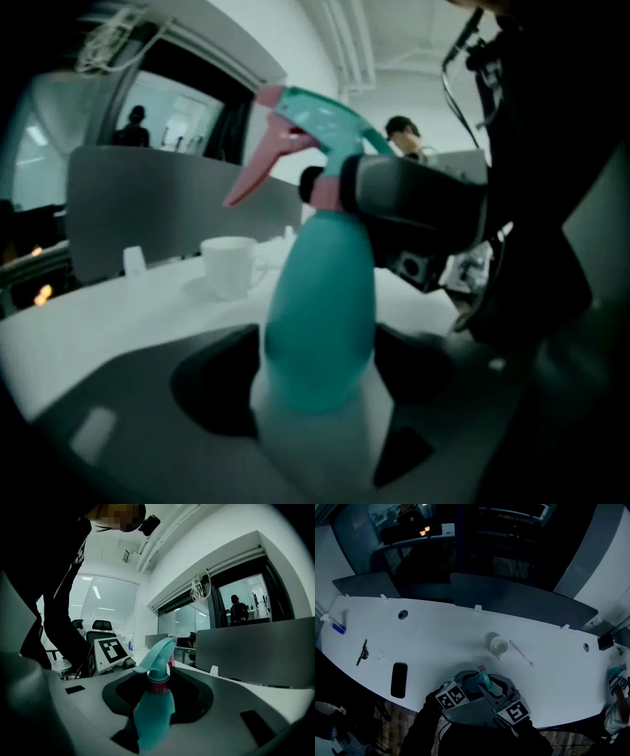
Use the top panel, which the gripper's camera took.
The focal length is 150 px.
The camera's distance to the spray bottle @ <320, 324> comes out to 64mm.
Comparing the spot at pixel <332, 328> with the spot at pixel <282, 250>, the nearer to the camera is the spot at pixel <332, 328>.
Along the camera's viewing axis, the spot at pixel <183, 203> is 256mm out.
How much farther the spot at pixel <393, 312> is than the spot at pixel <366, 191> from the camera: 136mm.
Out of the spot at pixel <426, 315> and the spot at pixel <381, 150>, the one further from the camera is the spot at pixel <426, 315>.
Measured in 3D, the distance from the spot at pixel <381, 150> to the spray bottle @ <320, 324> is 116mm.
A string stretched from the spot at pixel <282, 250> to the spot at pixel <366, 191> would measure 425mm.
